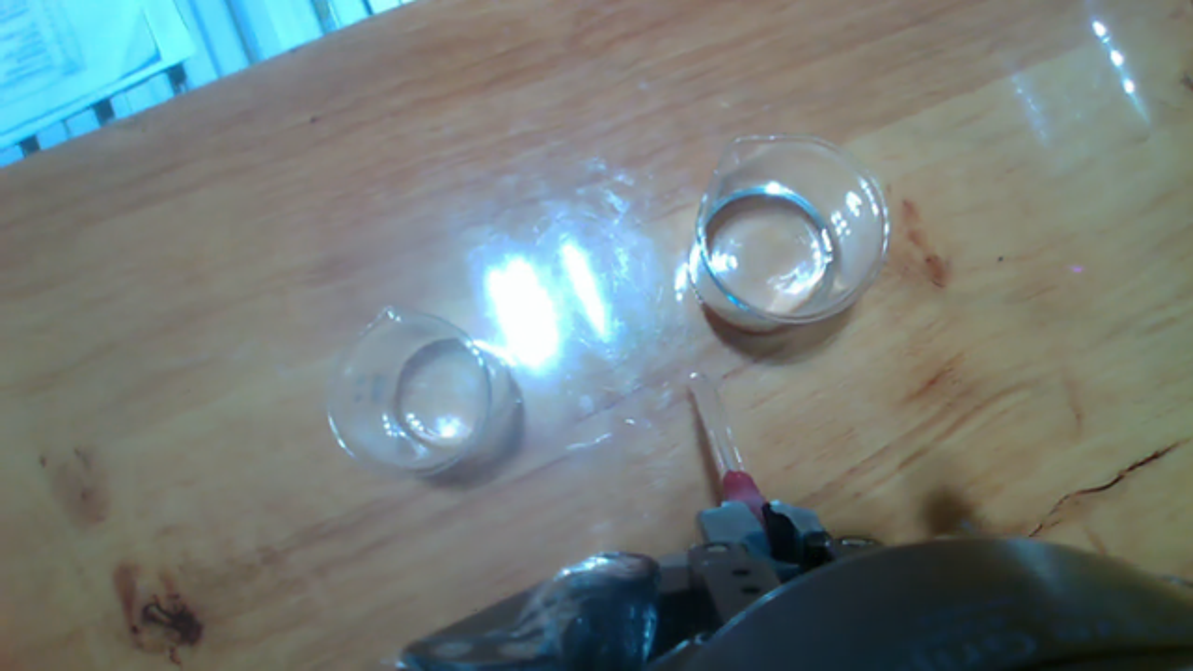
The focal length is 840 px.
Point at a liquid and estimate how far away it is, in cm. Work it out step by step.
Location: (768, 254)
Endpoints: (723, 207), (814, 298)
Span in the image = sqrt((814 - 723)^2 + (298 - 207)^2) = 129 px
Physical span ≈ 6.9 cm
Depth = focal length * physical span / span in the image = 840 * 6.9 / 129 = 44.9 cm
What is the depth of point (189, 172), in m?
0.46
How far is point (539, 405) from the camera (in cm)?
45.3
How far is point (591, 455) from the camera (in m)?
0.45
